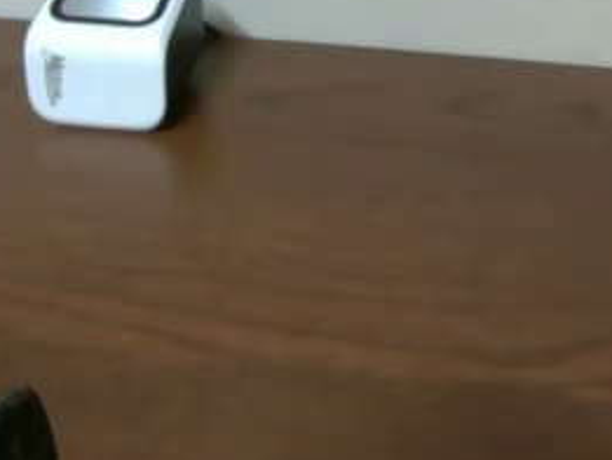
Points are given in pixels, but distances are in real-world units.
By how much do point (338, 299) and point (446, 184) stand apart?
117 mm

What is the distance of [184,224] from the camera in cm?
41.6

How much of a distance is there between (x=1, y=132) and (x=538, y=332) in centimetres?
35.0

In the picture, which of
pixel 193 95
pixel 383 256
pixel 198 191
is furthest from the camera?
pixel 193 95

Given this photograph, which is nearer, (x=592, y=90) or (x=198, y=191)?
(x=198, y=191)

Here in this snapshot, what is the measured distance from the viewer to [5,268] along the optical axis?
39.2cm

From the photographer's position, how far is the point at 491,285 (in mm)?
370

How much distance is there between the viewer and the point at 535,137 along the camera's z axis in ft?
1.59

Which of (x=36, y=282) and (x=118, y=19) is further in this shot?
(x=118, y=19)

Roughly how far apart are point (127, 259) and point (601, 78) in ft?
1.23

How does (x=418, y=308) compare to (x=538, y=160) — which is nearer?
(x=418, y=308)

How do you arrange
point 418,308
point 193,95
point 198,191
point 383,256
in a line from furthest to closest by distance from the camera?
point 193,95
point 198,191
point 383,256
point 418,308

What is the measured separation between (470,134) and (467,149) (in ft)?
0.06

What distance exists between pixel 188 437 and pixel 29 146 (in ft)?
0.83

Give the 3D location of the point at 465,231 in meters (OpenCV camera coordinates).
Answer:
(0.087, 0.001, 0.406)

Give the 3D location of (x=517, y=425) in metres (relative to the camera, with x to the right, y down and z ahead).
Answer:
(0.084, 0.078, 0.302)

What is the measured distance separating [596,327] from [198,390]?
179 millimetres

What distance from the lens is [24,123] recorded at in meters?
0.51

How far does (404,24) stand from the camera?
1.883ft

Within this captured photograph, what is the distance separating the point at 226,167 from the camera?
1.513 feet

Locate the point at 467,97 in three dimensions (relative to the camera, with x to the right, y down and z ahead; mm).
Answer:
(117, -95, 532)

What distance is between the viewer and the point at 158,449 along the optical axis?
0.992 feet

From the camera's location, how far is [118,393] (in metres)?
0.33
